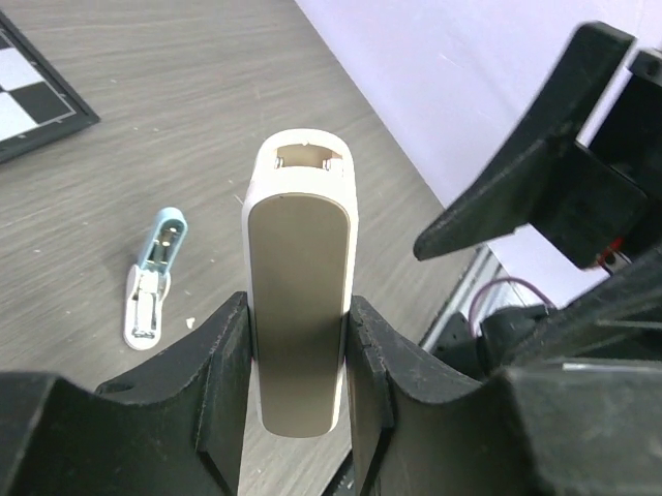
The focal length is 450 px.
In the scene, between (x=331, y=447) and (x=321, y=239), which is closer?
(x=321, y=239)

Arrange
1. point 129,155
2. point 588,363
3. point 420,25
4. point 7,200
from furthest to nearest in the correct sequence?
point 420,25 > point 129,155 > point 7,200 > point 588,363

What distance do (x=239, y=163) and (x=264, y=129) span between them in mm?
76

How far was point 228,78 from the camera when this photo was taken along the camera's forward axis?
1.805ft

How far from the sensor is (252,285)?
0.12 m

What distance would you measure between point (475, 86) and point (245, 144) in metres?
0.38

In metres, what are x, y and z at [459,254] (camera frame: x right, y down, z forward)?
(0.207, 0.011, 0.737)

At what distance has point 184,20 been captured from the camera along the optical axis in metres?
0.55

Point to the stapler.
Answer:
(300, 259)

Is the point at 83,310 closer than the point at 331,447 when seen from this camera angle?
Yes

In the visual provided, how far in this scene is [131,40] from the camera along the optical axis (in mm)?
472

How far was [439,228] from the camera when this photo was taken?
8.13 inches

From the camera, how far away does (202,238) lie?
0.42 metres

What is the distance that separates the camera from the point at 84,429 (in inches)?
1.64

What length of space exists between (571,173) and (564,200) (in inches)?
0.56

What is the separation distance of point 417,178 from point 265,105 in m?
0.30

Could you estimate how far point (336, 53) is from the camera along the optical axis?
768 mm

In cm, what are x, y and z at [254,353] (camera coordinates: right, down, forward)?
(-2.3, 3.2, 13.5)
